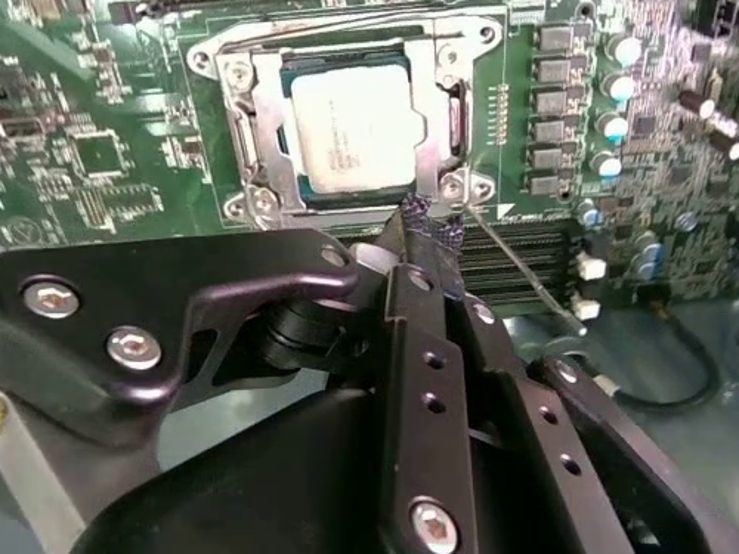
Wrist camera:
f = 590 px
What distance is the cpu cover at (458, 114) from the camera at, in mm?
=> 202 millimeters
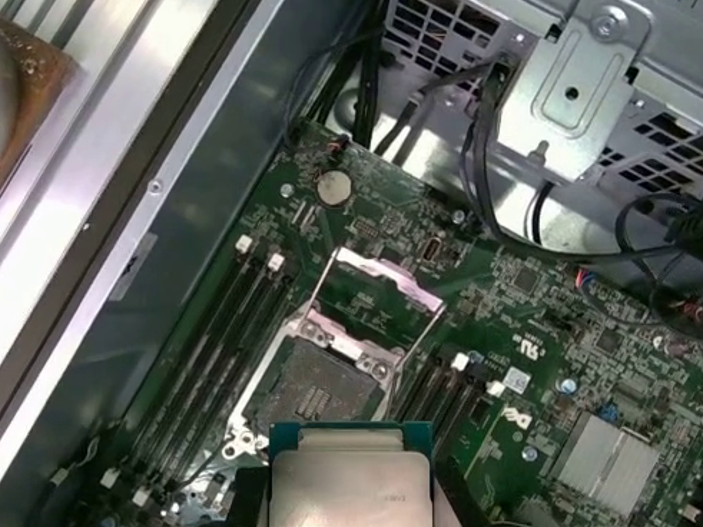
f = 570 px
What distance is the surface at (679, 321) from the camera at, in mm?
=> 333 millimeters
